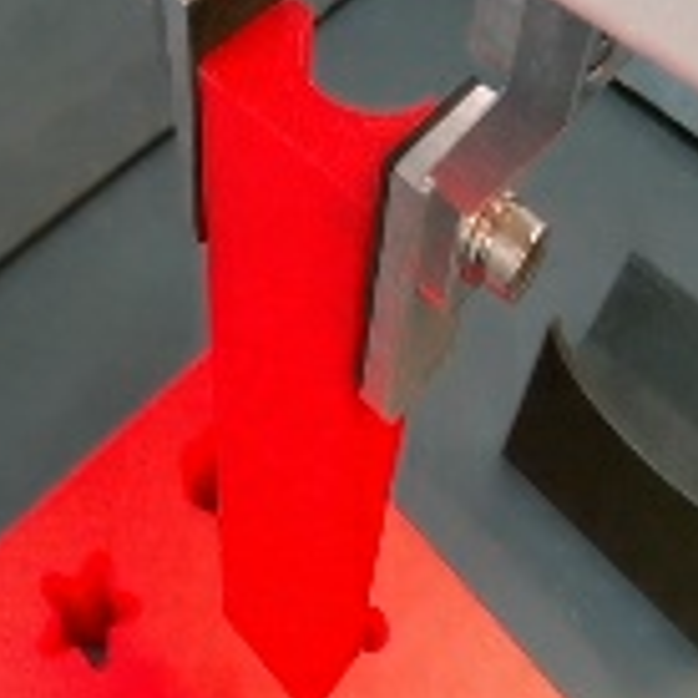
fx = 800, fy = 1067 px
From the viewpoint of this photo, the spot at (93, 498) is 30.9 cm away.
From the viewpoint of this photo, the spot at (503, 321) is 44.7 cm away.
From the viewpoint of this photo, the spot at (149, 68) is 47.4 cm away.
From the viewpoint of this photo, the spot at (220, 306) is 15.9 cm away.
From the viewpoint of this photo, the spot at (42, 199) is 43.4 cm away.
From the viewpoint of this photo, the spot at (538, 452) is 38.2 cm away.
